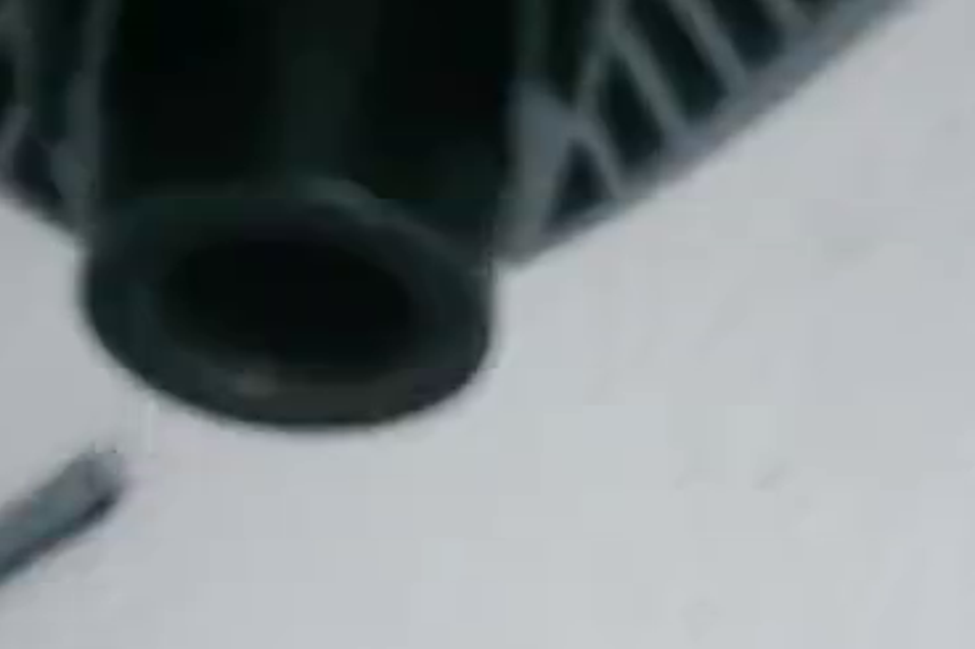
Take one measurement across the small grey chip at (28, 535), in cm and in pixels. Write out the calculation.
Actual size: about 1.3 cm
Edges: (8, 505), (43, 558)
Apparent size = sqrt((43 - 8)^2 + (558 - 505)^2) = 64 px
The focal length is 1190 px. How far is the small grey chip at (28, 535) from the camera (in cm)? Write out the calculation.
Depth = focal length * actual size / apparent size = 1190 * 1.3 / 64 = 24.2 cm
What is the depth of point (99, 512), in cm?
25.7
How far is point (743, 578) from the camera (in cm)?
29.0
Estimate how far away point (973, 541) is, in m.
0.301
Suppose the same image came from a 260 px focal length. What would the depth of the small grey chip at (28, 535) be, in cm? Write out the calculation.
Depth = focal length * actual size / apparent size = 260 * 1.3 / 64 = 5.3 cm
